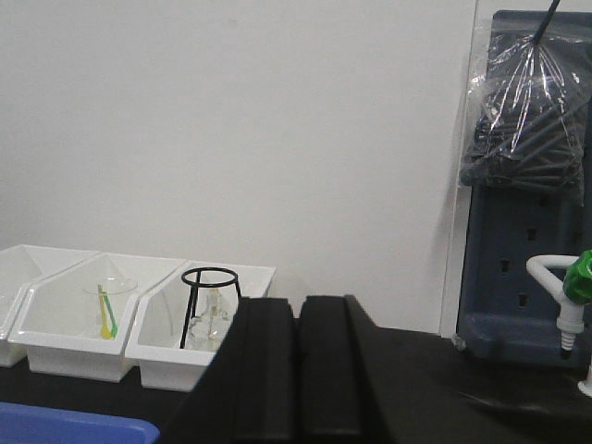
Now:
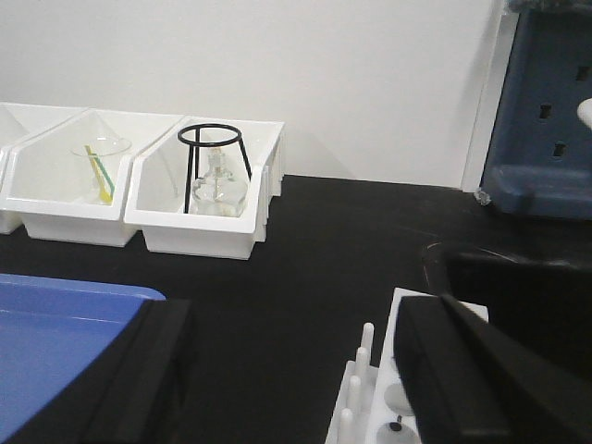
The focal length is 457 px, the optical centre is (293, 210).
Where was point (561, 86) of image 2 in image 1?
[515, 245]
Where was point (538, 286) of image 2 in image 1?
[513, 430]
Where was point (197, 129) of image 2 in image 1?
[198, 272]
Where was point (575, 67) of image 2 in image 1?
[525, 229]
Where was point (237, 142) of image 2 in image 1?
[233, 284]
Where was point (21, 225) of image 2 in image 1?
[25, 357]
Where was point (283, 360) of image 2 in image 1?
out of view
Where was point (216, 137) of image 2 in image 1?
[215, 279]
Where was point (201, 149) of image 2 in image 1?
[200, 290]
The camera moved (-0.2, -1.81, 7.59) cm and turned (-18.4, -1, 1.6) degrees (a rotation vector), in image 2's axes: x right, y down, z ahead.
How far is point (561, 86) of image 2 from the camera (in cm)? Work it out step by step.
Same point in image 1: (515, 245)
Lens distortion: small
Without the rotation = (515, 245) rotated by (18.4, 1, -1.6) degrees = (531, 89)
Parallax in x = 531 - 561 = -30 px
Pixels from centre = 531 - 293 = 238 px
Depth = (focal length × move right - pixels from centre × move ahead) / parallax = (457 × (-0.2) - 238 × 7.59) / (-30) = (-91.4 - 1806.42) / (-30) = -1897.82 / (-30) = 63.3 cm
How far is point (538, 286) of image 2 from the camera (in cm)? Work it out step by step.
Same point in image 1: (513, 430)
Lens distortion: small
Without the rotation = (513, 430) rotated by (18.4, 1, -1.6) degrees = (506, 264)
Parallax in x = 506 - 538 = -32 px
Pixels from centre = 506 - 293 = 213 px
Depth = (focal length × move right - pixels from centre × move ahead) / parallax = (457 × (-0.2) - 213 × 7.59) / (-32) = (-91.4 - 1616.67) / (-32) = -1708.07 / (-32) = 53.4 cm
